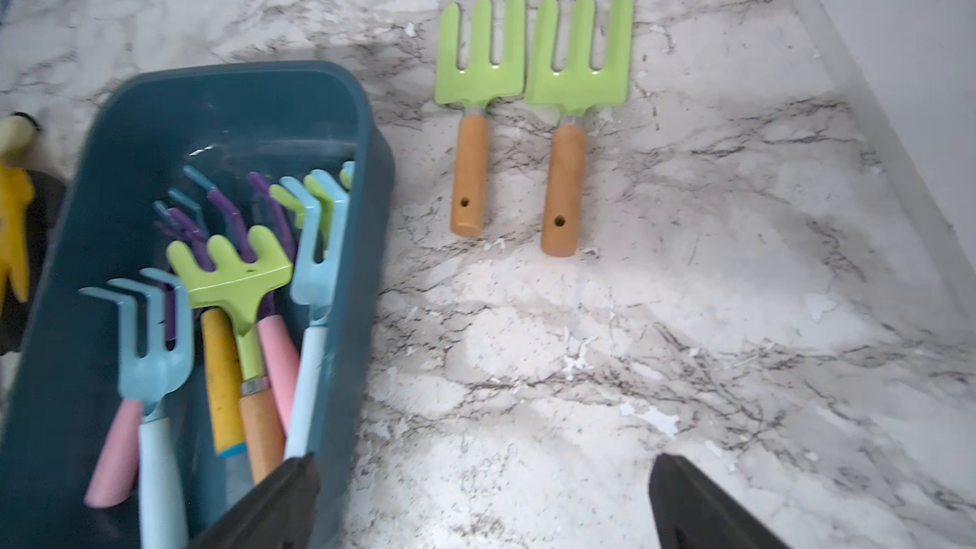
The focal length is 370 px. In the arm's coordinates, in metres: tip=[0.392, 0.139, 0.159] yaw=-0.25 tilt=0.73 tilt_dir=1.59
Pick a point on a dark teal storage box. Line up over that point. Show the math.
Dark teal storage box: pixel (280, 118)
Going straight down, the gripper lands at: (531, 411)
Error right in the picture ~ -0.185 m
Error up in the picture ~ 0.200 m
Picture right, in the arm's axes = (cos(yaw), sin(yaw)) = (cos(-0.25), sin(-0.25)) = (0.969, -0.247)
Picture up, in the arm's axes = (-sin(yaw), cos(yaw)) = (0.247, 0.969)
Move = error right * picture right + error up * picture up = -0.185 * (0.969, -0.247) + 0.200 * (0.247, 0.969) = (-0.130, 0.239) m
New position = tip + move = (0.392, 0.139) + (-0.130, 0.239) = (0.262, 0.378) m
Distance to move = sqrt((-0.130)**2 + 0.239**2) = 0.272 m
Already lined up (within 0.02 m)? 0.272 >= 0.02, so no
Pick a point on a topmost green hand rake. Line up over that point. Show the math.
Topmost green hand rake: pixel (473, 86)
Going straight down, the gripper lands at: (531, 411)
Error right in the picture ~ -0.037 m
Error up in the picture ~ 0.220 m
Picture right, in the arm's axes = (cos(yaw), sin(yaw)) = (cos(-0.25), sin(-0.25)) = (0.969, -0.247)
Picture up, in the arm's axes = (-sin(yaw), cos(yaw)) = (0.247, 0.969)
Move = error right * picture right + error up * picture up = -0.037 * (0.969, -0.247) + 0.220 * (0.247, 0.969) = (0.018, 0.222) m
New position = tip + move = (0.392, 0.139) + (0.018, 0.222) = (0.410, 0.361) m
Distance to move = sqrt(0.018**2 + 0.222**2) = 0.223 m
Already lined up (within 0.02 m)? 0.223 >= 0.02, so no
